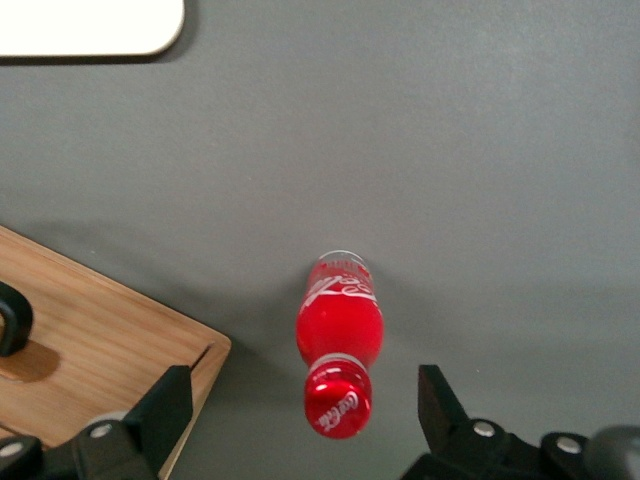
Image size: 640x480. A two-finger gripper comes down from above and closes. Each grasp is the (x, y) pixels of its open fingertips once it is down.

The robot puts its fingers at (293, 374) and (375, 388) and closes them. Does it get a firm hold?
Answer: Yes

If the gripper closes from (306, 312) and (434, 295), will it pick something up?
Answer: No

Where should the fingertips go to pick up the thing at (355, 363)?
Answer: [[285, 373], [389, 371]]

